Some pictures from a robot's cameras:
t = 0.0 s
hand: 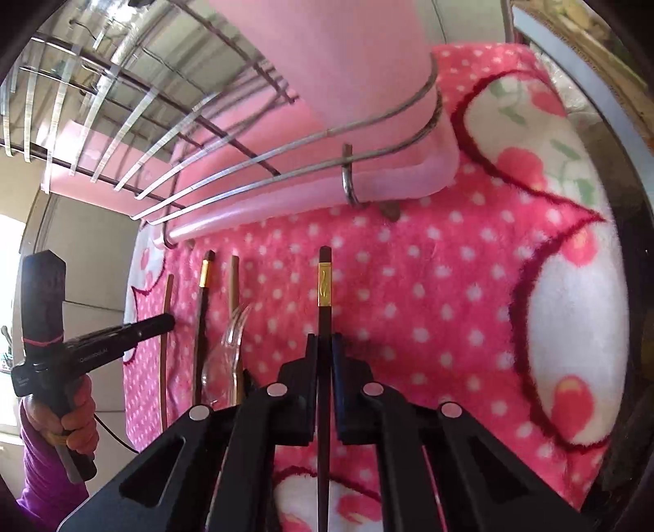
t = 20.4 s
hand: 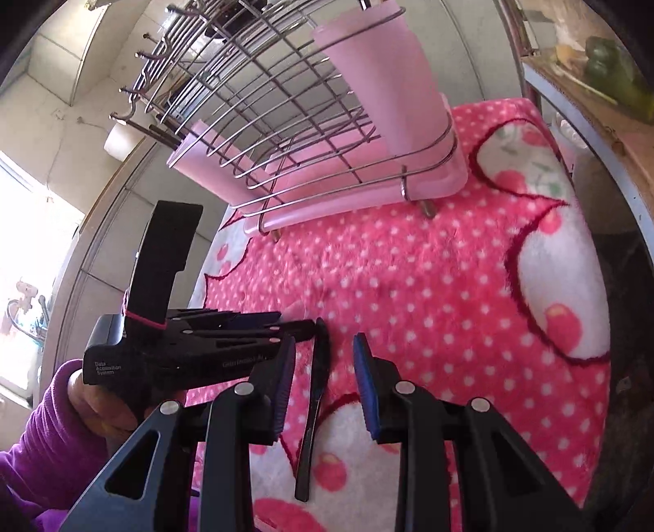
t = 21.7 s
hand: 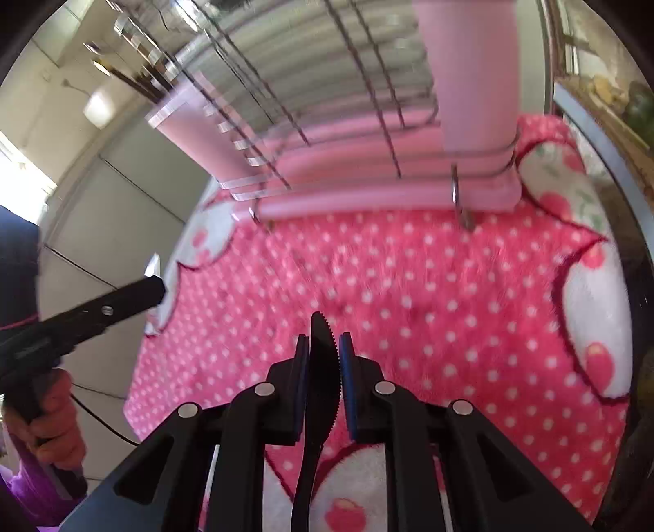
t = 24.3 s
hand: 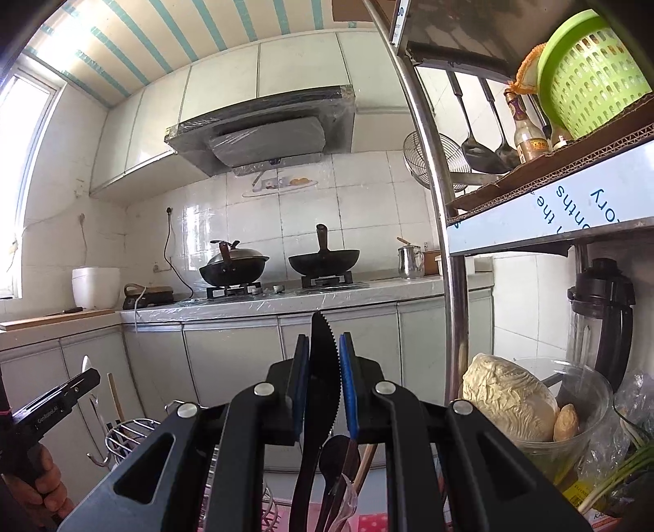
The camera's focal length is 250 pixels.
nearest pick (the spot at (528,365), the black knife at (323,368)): black knife at (323,368)
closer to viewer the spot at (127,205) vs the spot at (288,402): spot at (288,402)
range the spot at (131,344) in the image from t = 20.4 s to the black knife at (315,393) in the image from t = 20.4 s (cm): 14.2
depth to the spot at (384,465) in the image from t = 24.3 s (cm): 81.9
